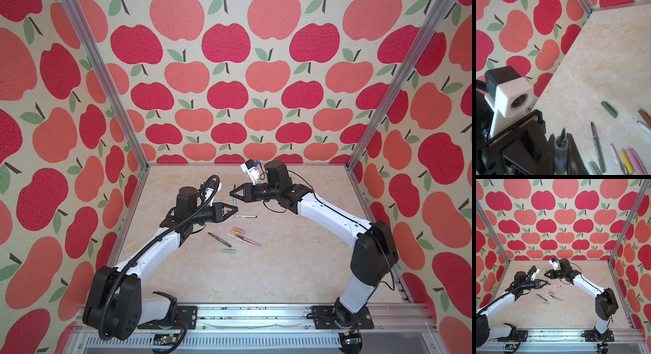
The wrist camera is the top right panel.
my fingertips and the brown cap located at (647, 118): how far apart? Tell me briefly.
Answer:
roughly 253 mm
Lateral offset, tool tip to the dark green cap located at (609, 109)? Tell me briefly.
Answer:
Best guess: 152 mm right.
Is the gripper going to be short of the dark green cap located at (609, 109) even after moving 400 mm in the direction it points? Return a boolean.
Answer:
False
